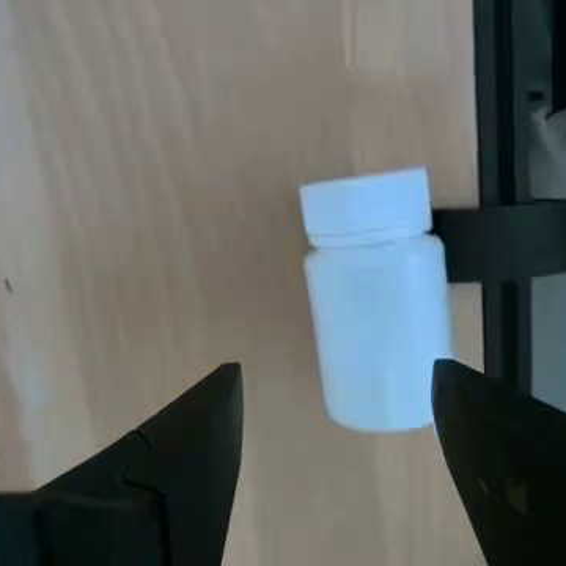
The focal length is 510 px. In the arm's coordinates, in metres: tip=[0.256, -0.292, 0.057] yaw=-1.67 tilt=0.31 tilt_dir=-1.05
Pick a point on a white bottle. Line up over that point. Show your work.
White bottle: pixel (374, 272)
Going straight down, the gripper lands at: (274, 316)
Error right in the picture ~ 0.018 m
Error up in the picture ~ 0.019 m
Picture right, in the arm's axes = (cos(yaw), sin(yaw)) = (cos(-1.67), sin(-1.67)) = (-0.099, -0.995)
Picture up, in the arm's axes = (-sin(yaw), cos(yaw)) = (0.995, -0.099)
Move = error right * picture right + error up * picture up = 0.018 * (-0.099, -0.995) + 0.019 * (0.995, -0.099) = (0.017, -0.020) m
Target = tip + move = (0.256, -0.292) + (0.017, -0.020) = (0.273, -0.312) m
Distance to move = sqrt(0.017**2 + (-0.020)**2) = 0.026 m
Already lined up (within 0.02 m)? 0.026 >= 0.02, so no
